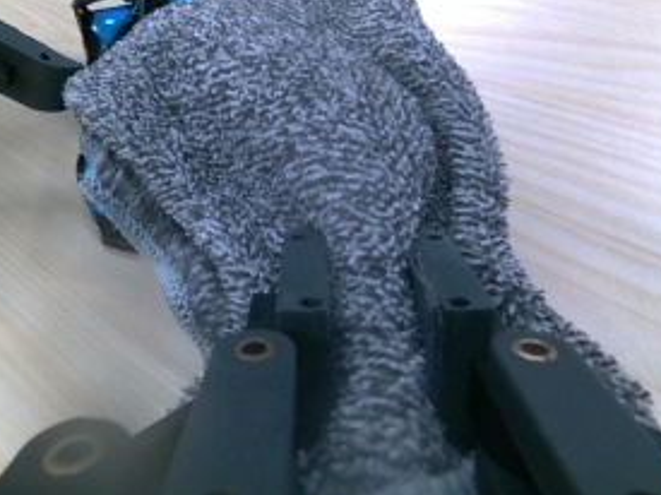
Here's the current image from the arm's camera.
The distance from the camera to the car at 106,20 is 23.8 cm.
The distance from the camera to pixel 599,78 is 21.2 cm.
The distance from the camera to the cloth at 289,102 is 10.8 cm.
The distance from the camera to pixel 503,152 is 19.7 cm.
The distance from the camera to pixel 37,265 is 20.0 cm.
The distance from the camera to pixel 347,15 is 13.0 cm.
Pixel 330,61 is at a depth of 11.7 cm.
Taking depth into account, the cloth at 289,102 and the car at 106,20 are 17.9 cm apart.
